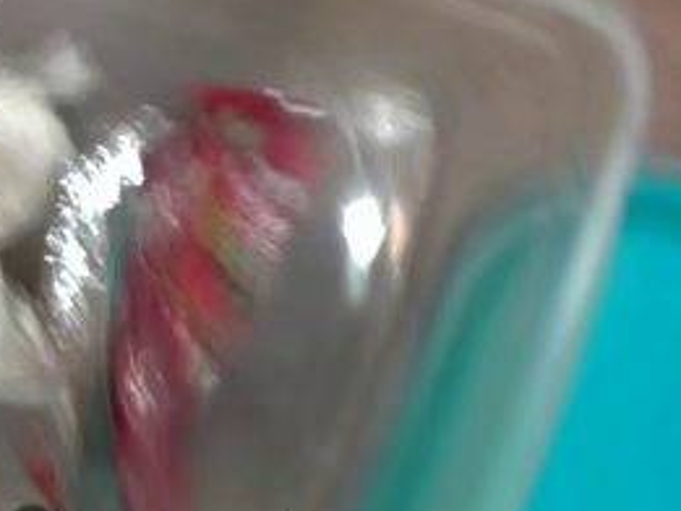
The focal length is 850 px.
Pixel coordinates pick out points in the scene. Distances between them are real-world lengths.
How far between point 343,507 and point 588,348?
0.08m

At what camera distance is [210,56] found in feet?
0.79

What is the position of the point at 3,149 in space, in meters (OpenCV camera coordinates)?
(-0.095, -0.030, 0.228)

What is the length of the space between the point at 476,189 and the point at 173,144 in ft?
0.28

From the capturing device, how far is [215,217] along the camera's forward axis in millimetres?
237

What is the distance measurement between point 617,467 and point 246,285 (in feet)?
0.39

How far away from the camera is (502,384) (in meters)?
0.25

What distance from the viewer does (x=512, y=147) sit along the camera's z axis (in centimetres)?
25.0

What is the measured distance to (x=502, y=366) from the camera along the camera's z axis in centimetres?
25.3

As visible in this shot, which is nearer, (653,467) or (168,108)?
(168,108)

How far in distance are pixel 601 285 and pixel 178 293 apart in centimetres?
11.8

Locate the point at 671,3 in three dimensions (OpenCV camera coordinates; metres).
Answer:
(0.089, -0.069, 0.254)

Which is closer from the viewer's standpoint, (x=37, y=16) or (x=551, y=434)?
(x=37, y=16)

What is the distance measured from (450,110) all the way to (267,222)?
0.06m

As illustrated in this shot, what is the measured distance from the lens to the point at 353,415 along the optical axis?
0.25 m

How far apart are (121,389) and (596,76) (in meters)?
0.16

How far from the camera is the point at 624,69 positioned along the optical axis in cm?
25.4

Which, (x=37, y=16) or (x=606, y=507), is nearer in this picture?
(x=37, y=16)

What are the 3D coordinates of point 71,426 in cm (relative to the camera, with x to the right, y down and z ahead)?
(-7.9, 5.1, 24.0)

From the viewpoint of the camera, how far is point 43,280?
23.5 cm

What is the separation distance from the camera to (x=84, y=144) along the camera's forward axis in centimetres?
23.5
